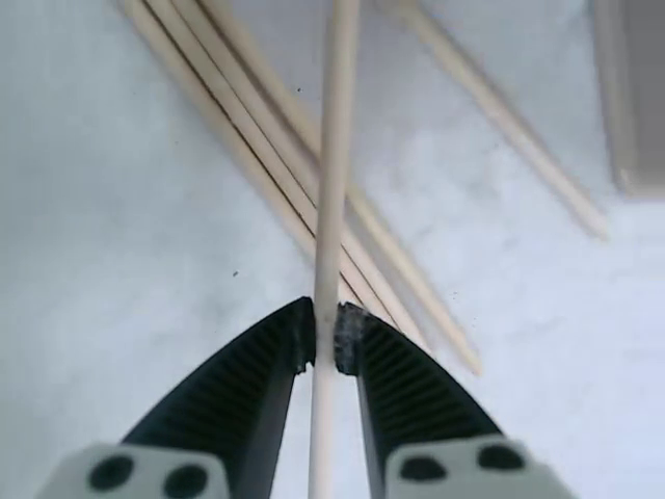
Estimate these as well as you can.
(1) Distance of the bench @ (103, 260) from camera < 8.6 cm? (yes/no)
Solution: No
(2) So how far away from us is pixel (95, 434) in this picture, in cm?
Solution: Close to 18.3 cm.
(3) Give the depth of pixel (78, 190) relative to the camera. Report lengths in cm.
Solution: About 15.4 cm from the camera.
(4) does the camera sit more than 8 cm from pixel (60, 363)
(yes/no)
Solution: Yes
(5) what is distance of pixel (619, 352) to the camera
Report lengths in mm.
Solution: That's 207 mm.
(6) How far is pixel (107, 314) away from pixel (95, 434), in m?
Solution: Just about 0.052 m.
